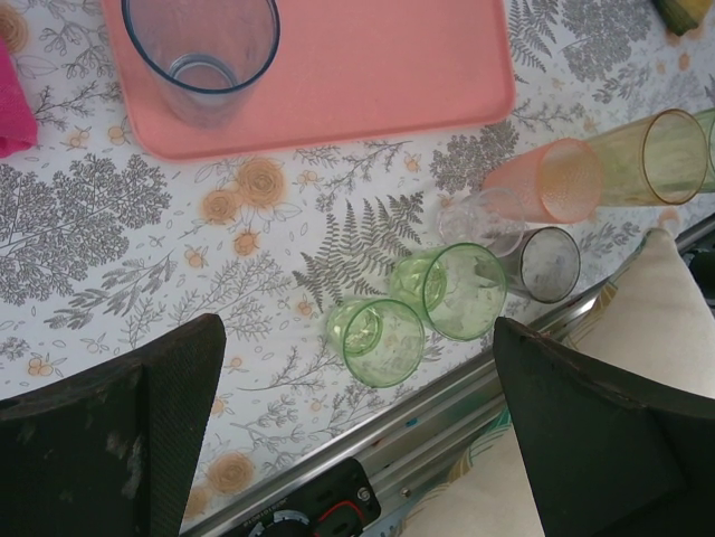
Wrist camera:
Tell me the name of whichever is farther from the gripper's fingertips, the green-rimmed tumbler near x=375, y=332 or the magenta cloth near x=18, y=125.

The magenta cloth

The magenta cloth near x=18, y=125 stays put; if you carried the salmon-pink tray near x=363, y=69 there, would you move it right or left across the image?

Left

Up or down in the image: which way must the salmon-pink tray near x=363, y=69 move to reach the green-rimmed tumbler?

Down

